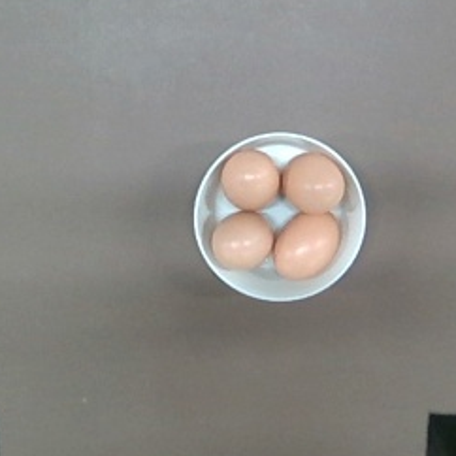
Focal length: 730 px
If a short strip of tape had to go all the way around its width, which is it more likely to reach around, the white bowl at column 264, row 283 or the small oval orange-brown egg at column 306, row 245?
the small oval orange-brown egg
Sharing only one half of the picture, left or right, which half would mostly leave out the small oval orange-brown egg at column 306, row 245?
left
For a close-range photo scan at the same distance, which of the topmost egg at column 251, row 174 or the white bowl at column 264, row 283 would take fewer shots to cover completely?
the topmost egg
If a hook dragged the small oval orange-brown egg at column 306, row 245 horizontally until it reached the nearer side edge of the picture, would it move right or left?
right
